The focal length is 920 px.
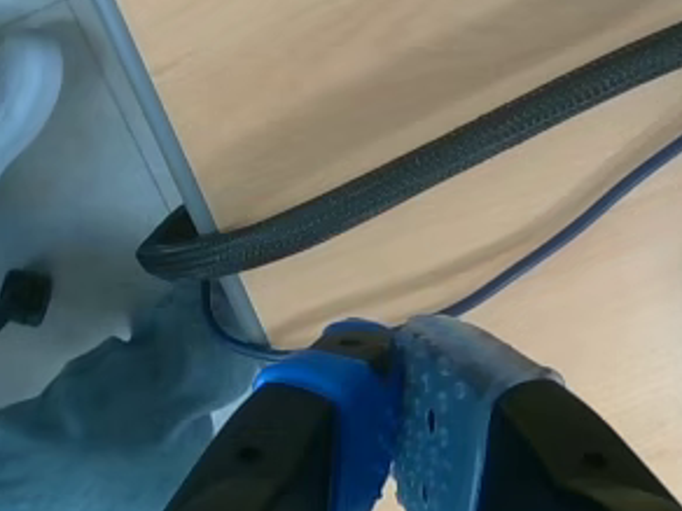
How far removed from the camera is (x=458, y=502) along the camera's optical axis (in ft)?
0.371

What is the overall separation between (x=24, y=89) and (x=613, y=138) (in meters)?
0.802

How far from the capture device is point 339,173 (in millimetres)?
352

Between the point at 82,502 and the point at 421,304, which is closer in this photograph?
the point at 421,304

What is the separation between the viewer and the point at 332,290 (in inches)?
14.50

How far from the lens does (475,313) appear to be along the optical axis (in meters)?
0.375

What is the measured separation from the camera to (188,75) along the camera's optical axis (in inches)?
13.32

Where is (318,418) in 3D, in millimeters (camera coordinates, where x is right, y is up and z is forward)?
(-3, -18, 101)

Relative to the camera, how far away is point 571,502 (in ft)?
0.283

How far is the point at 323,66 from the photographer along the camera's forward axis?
33.9cm

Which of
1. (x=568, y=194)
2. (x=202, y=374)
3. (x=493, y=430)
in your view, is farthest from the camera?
(x=202, y=374)

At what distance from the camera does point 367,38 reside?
33.7cm

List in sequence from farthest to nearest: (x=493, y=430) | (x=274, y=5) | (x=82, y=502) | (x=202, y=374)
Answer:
(x=202, y=374), (x=82, y=502), (x=274, y=5), (x=493, y=430)

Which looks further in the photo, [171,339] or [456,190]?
[171,339]

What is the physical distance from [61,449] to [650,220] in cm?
48.7

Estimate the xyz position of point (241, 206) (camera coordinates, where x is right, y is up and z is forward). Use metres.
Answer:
(-0.038, 0.018, 0.355)

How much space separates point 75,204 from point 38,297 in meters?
0.124

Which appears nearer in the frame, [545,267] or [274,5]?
[274,5]

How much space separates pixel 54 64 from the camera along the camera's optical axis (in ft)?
3.369

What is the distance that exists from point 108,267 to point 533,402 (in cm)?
108.7

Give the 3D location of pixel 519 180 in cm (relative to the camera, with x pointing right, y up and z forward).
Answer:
(6.8, 2.8, 35.7)

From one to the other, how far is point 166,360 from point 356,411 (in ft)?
2.307

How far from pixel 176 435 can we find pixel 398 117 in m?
0.461
